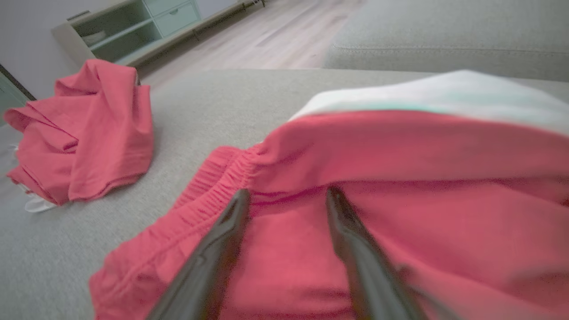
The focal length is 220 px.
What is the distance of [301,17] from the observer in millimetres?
1892

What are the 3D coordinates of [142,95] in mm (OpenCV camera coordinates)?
(-148, -85, 225)

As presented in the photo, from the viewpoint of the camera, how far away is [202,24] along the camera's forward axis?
203.3cm

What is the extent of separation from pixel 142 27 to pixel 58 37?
56.8 cm

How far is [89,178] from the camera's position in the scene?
194mm

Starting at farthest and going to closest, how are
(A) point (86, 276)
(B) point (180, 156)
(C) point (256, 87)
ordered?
(C) point (256, 87) > (B) point (180, 156) > (A) point (86, 276)

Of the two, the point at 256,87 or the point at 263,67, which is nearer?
the point at 256,87

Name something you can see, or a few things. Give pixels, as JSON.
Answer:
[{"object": "shorts", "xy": [400, 177]}]

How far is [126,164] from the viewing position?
0.183 meters

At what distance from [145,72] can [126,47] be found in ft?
0.722

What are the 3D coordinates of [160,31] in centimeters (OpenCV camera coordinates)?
(-102.4, -120.3, 176.1)

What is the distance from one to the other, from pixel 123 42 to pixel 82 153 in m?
2.056

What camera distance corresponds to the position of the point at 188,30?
6.328 ft

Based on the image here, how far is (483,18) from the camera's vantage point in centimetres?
30.9

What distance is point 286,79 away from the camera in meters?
0.270

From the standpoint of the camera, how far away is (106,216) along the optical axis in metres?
0.172

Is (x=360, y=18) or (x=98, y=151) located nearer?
(x=98, y=151)

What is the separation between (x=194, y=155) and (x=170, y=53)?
8.116 ft
